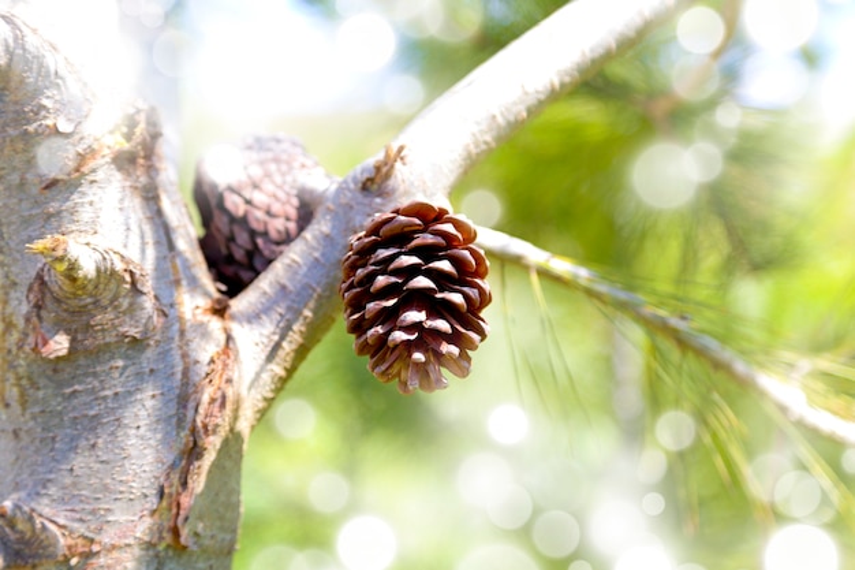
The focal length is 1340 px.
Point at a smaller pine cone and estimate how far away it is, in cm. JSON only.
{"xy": [415, 295], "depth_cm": 52.2}
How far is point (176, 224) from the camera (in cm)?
59.5
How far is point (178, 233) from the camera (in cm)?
59.4
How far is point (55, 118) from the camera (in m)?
0.559
